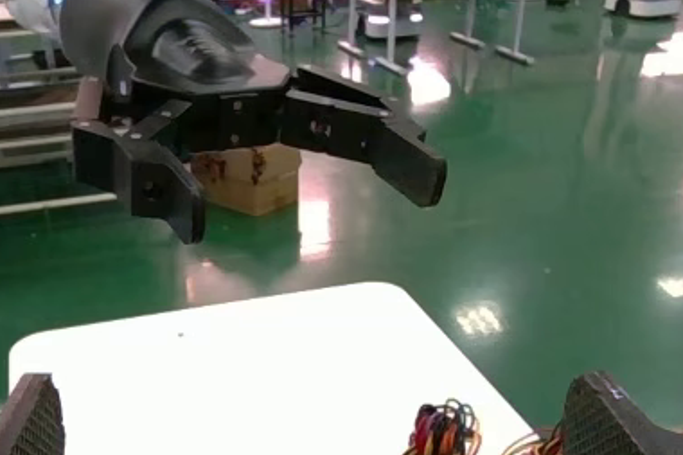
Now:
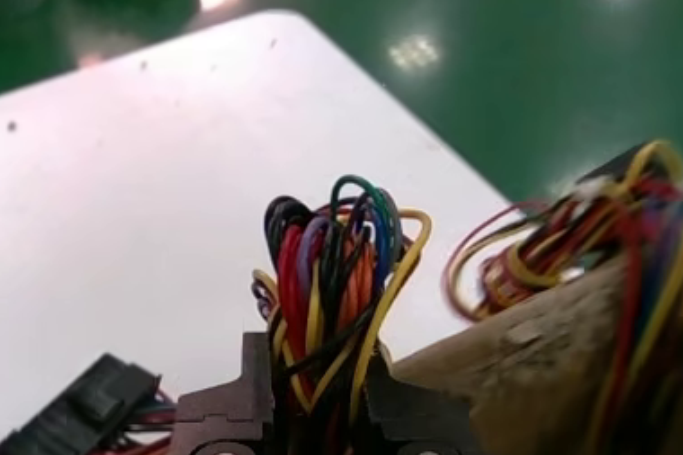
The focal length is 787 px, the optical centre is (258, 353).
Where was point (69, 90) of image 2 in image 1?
[224, 312]
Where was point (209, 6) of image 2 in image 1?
[307, 258]
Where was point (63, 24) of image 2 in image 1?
[186, 254]
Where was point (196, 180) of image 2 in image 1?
[317, 392]
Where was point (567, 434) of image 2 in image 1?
out of view
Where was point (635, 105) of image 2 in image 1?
[669, 393]
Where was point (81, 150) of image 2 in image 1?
[234, 358]
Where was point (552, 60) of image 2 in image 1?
[599, 345]
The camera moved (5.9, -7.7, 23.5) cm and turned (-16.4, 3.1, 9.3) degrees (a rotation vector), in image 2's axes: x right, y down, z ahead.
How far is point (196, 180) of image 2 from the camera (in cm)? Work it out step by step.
In image 1: (317, 392)
Lens distortion: small
With the camera's turn undone = (317, 392) rotated by (16.4, -3.1, -9.3) degrees = (262, 157)
Disparity in x = 262 - 196 = 66 px
Pixels from centre = 262 - 258 = 4 px
Depth = (focal length * move right - pixels from centre * move ahead) / disparity = (787 * 5.9 - 4 * 23.5) / 66 = (4643.3 - 94) / 66 = 4549.3 / 66 = 68.9 cm
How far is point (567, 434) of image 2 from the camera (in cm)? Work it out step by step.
In image 1: out of view, so can't triangulate
Estimated depth ~ 24.8 cm
